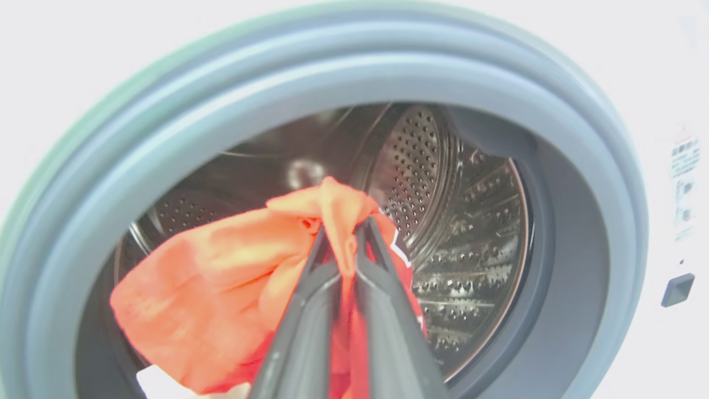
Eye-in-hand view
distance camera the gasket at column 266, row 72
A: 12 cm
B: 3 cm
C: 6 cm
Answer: A: 12 cm
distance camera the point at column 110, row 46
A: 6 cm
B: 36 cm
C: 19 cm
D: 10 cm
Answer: D: 10 cm
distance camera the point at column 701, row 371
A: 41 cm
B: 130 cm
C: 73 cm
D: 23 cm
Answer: D: 23 cm
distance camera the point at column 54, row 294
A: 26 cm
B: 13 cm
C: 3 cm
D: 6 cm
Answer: B: 13 cm
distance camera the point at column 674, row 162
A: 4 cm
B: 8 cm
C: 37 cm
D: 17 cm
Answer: D: 17 cm
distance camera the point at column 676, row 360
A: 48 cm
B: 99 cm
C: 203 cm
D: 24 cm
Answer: D: 24 cm
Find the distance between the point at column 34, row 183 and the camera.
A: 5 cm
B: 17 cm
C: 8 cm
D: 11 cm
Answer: D: 11 cm
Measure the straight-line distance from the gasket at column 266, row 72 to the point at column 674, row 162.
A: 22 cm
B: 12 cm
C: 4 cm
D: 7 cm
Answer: A: 22 cm
